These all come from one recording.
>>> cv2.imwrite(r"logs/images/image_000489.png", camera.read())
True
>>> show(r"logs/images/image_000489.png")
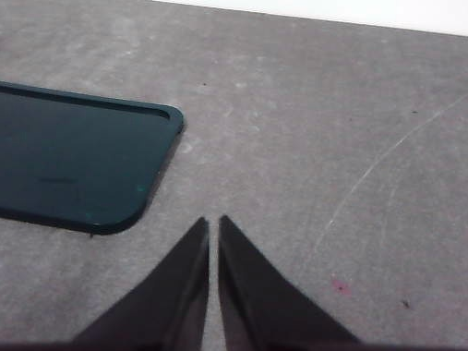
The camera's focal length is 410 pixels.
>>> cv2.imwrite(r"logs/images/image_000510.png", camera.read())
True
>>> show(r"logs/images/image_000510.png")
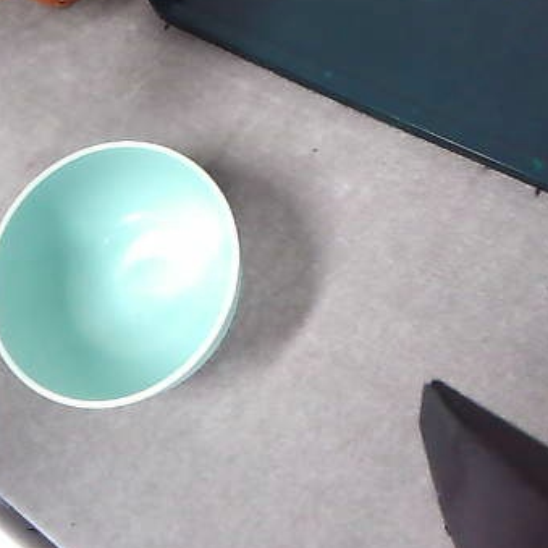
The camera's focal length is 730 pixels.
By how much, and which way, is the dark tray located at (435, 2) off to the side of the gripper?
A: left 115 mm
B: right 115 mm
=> B: right 115 mm
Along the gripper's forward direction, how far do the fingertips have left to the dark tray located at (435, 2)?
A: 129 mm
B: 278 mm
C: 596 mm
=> B: 278 mm
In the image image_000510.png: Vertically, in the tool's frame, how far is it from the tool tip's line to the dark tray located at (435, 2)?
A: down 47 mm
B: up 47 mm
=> B: up 47 mm
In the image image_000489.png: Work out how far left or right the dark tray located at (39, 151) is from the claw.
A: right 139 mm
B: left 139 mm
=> B: left 139 mm
